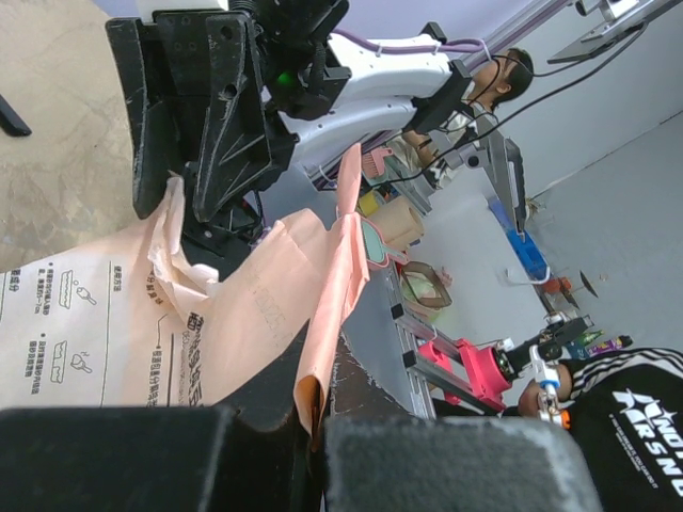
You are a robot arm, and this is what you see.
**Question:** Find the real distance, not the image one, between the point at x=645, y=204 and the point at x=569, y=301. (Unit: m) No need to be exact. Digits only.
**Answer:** 0.80

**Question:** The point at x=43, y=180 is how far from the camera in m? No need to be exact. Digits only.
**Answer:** 0.38

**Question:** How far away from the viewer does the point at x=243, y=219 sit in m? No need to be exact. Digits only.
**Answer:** 0.59

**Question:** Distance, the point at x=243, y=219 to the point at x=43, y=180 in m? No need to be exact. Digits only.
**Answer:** 0.25

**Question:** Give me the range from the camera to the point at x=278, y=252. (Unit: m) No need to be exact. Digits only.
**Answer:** 0.19

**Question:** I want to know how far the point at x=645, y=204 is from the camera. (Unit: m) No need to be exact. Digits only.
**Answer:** 2.56

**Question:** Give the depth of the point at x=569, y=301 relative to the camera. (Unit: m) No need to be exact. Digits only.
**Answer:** 2.46

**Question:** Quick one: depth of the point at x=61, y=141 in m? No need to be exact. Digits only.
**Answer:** 0.42

